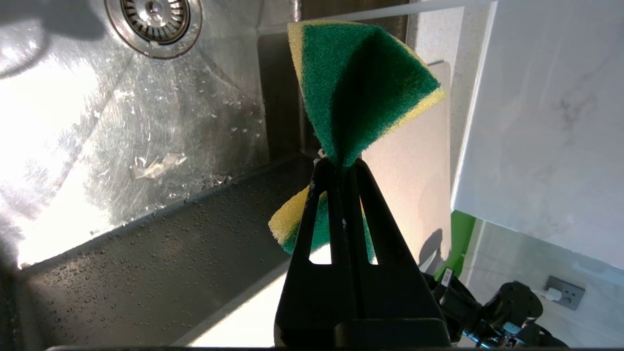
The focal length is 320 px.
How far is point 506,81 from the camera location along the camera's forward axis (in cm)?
51.7

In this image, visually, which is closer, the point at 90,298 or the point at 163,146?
the point at 90,298

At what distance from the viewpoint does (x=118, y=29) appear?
363 mm

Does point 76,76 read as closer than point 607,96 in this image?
Yes

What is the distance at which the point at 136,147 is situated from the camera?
40.8 cm

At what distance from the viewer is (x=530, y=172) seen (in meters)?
0.55

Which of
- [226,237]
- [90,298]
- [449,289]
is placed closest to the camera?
[90,298]

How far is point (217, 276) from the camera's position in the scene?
1.191ft

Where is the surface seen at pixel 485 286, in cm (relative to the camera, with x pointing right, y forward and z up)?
(59.8, 110.9, -36.7)

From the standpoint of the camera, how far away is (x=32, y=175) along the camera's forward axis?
1.116 feet

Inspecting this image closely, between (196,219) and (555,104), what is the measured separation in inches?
22.35

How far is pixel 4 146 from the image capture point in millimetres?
318

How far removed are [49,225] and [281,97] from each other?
0.37 m

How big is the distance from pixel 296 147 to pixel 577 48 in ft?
1.50

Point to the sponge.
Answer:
(360, 83)

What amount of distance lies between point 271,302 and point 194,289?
86 millimetres

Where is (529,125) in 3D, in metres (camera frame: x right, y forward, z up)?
(0.356, 0.523, 0.094)

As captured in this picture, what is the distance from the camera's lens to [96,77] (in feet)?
1.18
